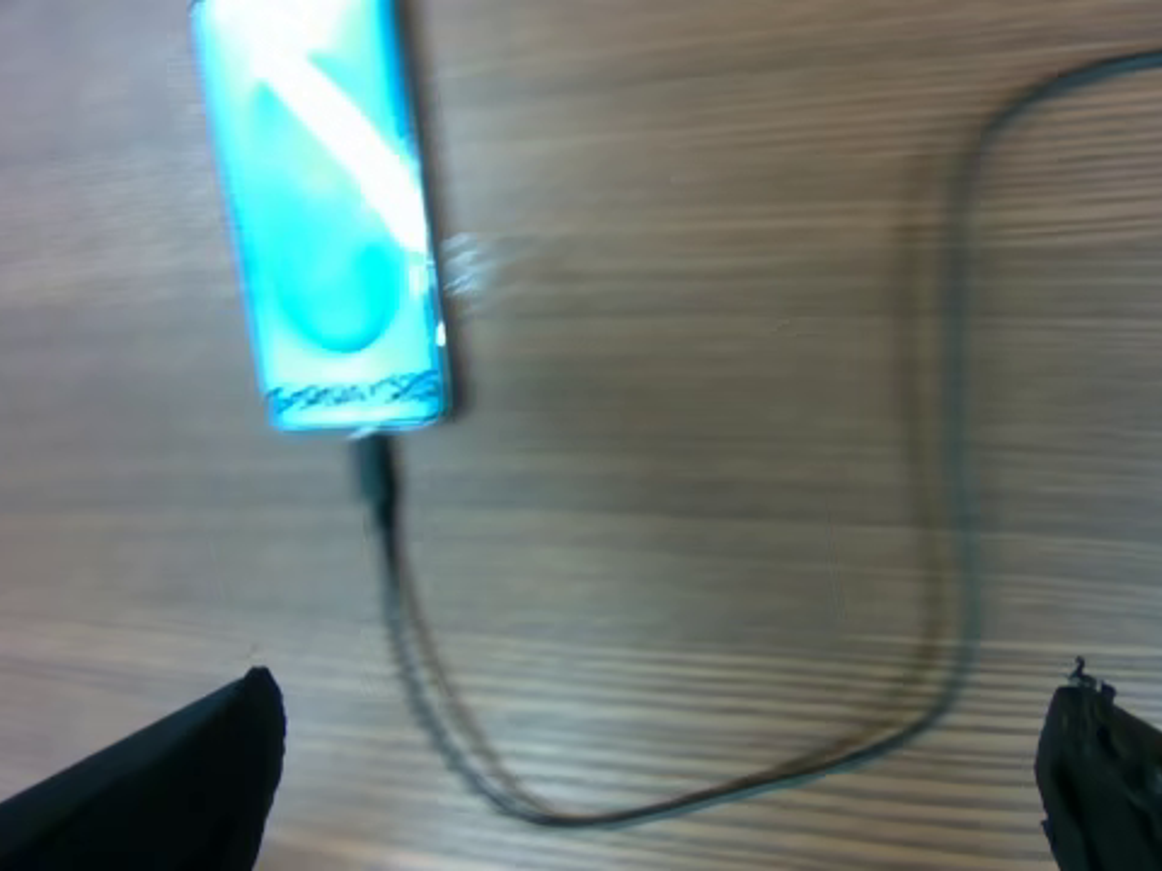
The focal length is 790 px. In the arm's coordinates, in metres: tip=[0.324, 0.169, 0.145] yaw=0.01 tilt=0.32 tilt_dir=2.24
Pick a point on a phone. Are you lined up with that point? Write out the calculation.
Phone: at (313, 119)
Going straight down, the gripper lands at: (763, 459)
Offset right in the image ~ -0.146 m
Offset up in the image ~ 0.105 m
Image right, in the arm's axes = (cos(yaw), sin(yaw)) = (cos(0.01), sin(0.01)) = (1.000, 0.010)
Image up, in the arm's axes = (-sin(yaw), cos(yaw)) = (-0.010, 1.000)
Move = offset right * image right + offset up * image up = -0.146 * (1.000, 0.010) + 0.105 * (-0.010, 1.000) = (-0.147, 0.104) m
Goal = tip + move = (0.324, 0.169) + (-0.147, 0.104) = (0.177, 0.273) m
Distance to move = sqrt((-0.147)**2 + 0.104**2) = 0.180 m
Lined up (within 0.02 m)? 0.180 >= 0.02, so no
